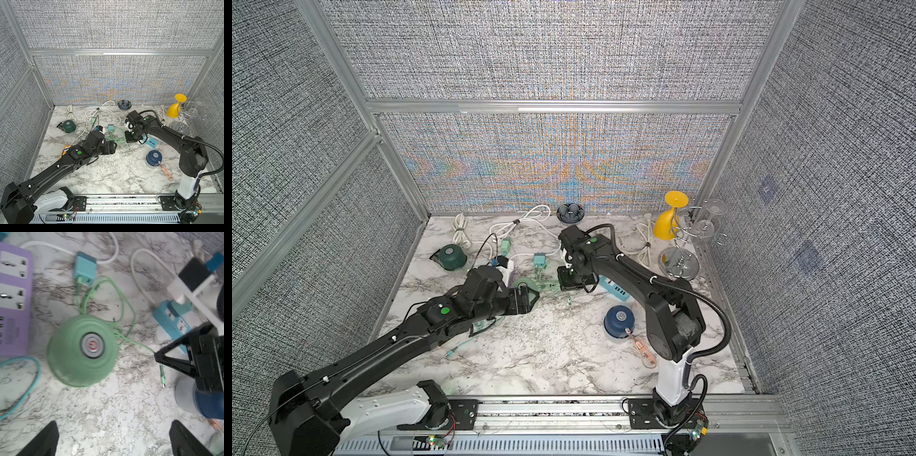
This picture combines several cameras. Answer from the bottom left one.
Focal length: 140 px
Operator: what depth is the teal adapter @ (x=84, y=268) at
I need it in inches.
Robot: 10.5 in
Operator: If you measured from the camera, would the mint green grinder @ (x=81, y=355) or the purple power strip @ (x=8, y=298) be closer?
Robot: The mint green grinder
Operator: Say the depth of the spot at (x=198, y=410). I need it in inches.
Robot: 11.8 in
